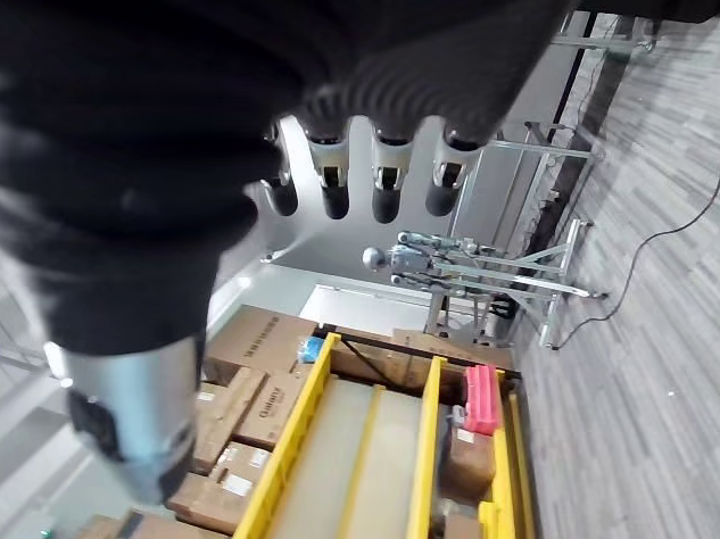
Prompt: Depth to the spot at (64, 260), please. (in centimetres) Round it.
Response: Roughly 6 centimetres

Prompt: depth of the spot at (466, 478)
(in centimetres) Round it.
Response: Roughly 177 centimetres

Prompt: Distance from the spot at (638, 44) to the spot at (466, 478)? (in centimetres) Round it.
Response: Roughly 218 centimetres

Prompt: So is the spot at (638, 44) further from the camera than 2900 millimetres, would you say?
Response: Nope

